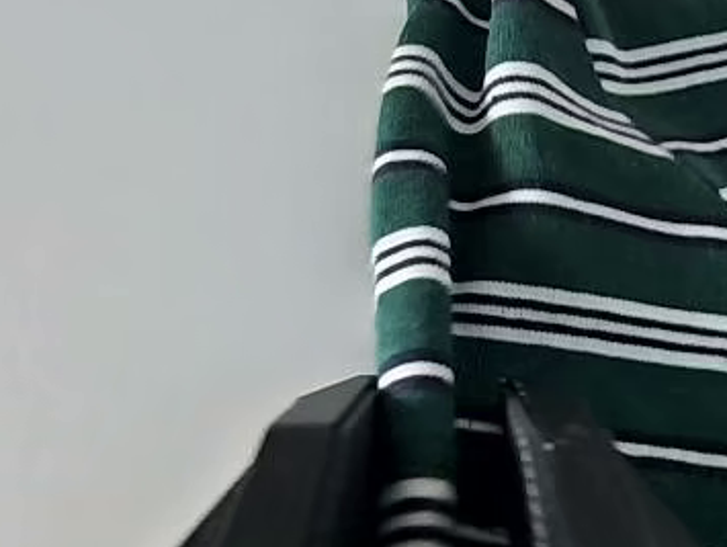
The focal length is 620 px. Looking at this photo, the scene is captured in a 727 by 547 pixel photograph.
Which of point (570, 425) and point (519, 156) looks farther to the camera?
point (519, 156)

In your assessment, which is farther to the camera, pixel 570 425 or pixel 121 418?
pixel 121 418

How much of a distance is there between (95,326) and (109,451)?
0.023 m

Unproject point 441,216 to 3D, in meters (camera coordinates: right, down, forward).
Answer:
(0.014, -0.010, 0.109)

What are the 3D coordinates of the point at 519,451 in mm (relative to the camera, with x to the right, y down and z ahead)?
(18, 21, 69)

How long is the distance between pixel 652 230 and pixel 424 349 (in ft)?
0.186

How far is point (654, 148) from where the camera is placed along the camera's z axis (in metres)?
0.126

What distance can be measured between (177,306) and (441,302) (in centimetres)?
5.1

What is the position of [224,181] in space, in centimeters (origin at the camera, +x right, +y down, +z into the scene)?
(-2.6, -1.7, 13.1)

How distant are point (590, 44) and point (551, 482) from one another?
0.109 meters

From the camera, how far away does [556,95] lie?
127 mm

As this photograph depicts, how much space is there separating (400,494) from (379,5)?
0.115m

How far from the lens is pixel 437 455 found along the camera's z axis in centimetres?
7.9

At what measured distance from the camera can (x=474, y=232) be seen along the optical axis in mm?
116

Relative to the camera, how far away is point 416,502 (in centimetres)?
7.6

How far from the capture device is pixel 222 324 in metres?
0.117

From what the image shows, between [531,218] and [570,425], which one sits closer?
[570,425]

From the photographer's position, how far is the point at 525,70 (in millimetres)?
129

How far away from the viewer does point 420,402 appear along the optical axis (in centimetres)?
8.4

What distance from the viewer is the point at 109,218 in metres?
0.130

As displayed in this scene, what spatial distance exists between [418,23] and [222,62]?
0.139ft
